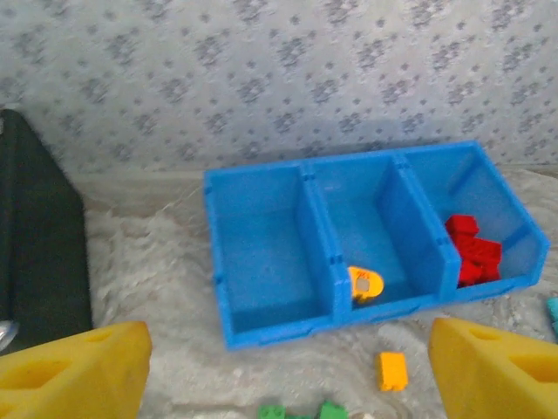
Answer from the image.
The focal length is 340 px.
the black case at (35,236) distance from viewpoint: 35.9 cm
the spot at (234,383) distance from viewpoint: 44.7 cm
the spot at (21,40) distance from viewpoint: 43.8 cm
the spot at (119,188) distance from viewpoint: 61.1 cm
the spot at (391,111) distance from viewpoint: 58.8 cm
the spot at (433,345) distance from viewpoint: 9.1 cm
